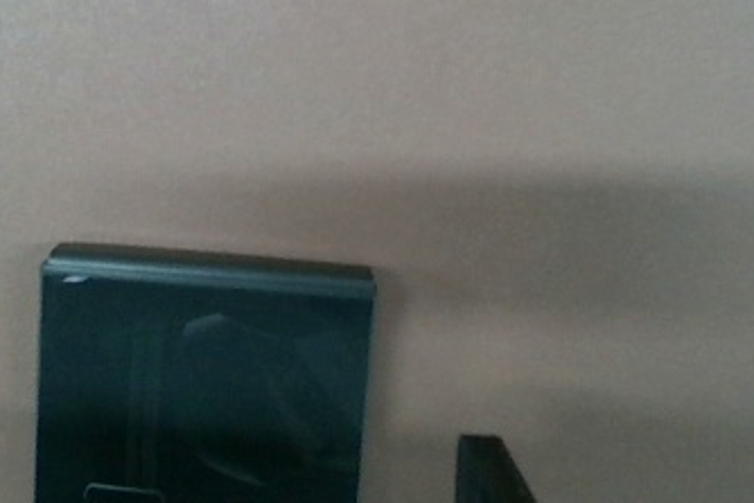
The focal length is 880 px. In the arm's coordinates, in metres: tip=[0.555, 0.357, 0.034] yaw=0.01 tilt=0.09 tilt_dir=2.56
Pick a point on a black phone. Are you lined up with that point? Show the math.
Black phone: pixel (204, 384)
Spot straight below the gripper: (223, 406)
Error right in the image ≈ -0.004 m
Error up in the image ≈ 0.005 m
Image right, in the arm's axes = (cos(yaw), sin(yaw)) = (cos(0.01), sin(0.01)) = (1.000, 0.010)
Image up, in the arm's axes = (-sin(yaw), cos(yaw)) = (-0.010, 1.000)
Move = error right × image right + error up × image up = -0.004 × (1.000, 0.010) + 0.005 × (-0.010, 1.000) = (-0.004, 0.005) m
Target = tip + move = (0.555, 0.357) + (-0.004, 0.005) = (0.551, 0.362) m
Length of the move = √((-0.004)² + 0.005²) = 0.006 m
Lined up (within 0.02 m)? 0.006 < 0.02, so yes
